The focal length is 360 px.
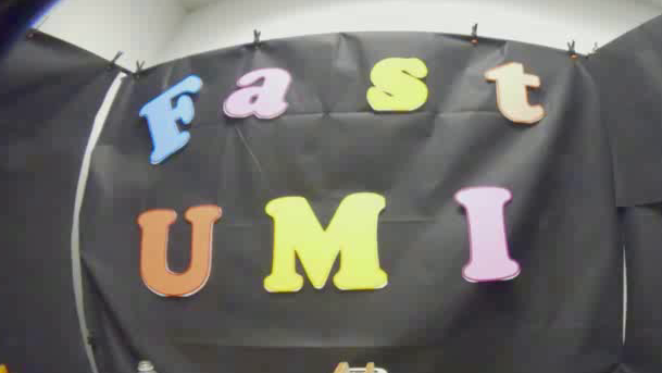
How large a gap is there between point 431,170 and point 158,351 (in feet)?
3.502

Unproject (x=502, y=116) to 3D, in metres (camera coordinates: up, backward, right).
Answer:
(0.292, -1.057, 0.543)

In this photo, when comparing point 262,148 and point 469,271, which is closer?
point 469,271

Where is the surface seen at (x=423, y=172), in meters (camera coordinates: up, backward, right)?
(0.052, -1.033, 0.274)

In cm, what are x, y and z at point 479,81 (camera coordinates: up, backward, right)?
(46.0, -114.2, 49.0)

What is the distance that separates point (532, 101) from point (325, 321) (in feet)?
3.503

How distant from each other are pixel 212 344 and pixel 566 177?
1.248 meters

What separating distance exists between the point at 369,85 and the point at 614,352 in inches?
51.20

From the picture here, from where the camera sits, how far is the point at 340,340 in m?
0.878

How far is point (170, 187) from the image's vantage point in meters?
1.090

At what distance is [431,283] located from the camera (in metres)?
0.888

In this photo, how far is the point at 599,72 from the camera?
102.1 centimetres

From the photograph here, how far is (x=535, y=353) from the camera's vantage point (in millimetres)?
740

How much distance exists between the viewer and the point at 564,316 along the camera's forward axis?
757mm

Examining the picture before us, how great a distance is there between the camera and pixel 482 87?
1.128 m

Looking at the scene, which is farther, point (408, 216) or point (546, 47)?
point (546, 47)

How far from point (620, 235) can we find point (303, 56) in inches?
52.14

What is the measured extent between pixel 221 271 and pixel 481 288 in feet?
2.520

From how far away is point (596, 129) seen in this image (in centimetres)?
96.5

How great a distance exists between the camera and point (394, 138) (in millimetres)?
1095
